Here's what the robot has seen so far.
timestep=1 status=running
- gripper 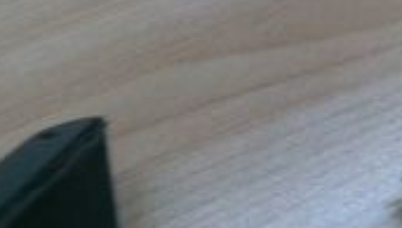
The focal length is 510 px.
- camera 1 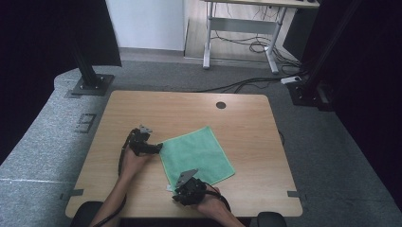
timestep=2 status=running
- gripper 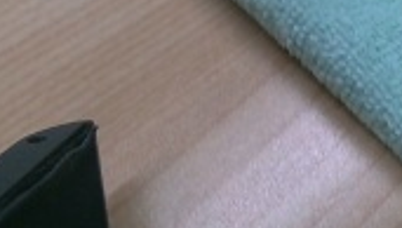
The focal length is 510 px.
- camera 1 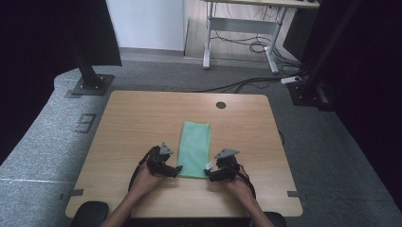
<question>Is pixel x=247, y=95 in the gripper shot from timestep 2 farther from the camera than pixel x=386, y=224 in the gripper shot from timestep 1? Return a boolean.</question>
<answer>True</answer>
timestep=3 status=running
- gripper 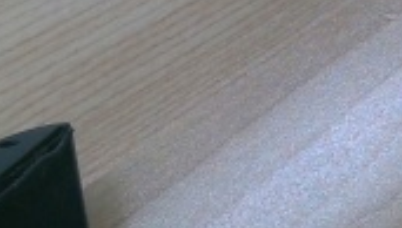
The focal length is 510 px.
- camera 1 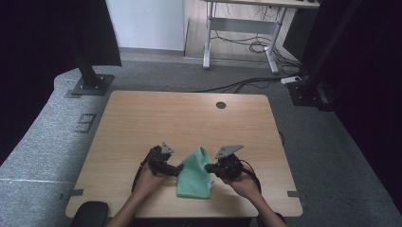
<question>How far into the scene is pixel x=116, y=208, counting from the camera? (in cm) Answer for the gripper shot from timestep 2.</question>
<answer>10.8 centimeters</answer>
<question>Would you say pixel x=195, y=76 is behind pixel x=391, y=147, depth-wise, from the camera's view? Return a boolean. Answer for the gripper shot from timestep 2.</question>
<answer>True</answer>
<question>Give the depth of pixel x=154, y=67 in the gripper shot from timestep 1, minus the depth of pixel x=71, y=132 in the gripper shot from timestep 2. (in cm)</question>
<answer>3.2 centimeters</answer>
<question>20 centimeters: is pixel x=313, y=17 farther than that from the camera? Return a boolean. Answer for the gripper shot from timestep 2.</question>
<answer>False</answer>
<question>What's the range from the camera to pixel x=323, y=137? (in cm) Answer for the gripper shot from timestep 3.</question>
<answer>10.2 centimeters</answer>
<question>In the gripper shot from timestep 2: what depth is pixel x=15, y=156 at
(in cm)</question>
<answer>8.1 centimeters</answer>
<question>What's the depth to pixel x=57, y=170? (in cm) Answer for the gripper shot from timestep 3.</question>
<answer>8.2 centimeters</answer>
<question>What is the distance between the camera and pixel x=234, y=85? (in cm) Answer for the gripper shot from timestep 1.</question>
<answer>11.4 centimeters</answer>
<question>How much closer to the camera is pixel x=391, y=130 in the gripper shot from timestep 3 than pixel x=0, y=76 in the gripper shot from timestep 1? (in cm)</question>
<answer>2.3 centimeters</answer>
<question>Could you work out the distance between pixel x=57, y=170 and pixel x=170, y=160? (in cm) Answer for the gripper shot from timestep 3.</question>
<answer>2.8 centimeters</answer>
